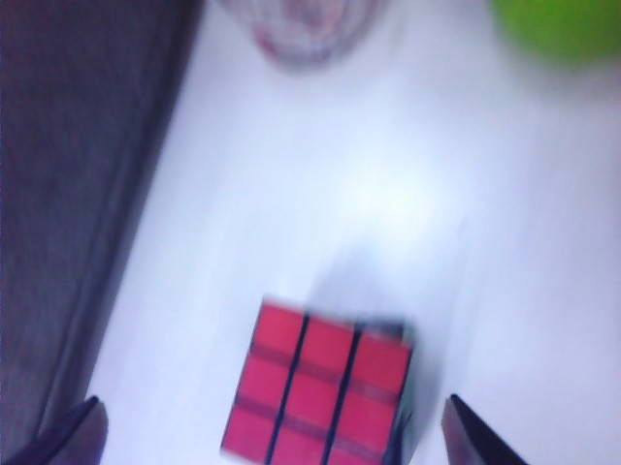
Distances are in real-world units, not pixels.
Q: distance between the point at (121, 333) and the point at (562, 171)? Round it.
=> 24 centimetres
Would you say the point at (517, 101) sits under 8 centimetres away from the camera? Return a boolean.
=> false
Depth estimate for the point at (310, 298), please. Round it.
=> 22 centimetres
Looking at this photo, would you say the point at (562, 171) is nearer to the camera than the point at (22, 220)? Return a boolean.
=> true
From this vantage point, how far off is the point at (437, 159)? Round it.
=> 21 centimetres
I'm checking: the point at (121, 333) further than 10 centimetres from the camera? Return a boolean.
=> true
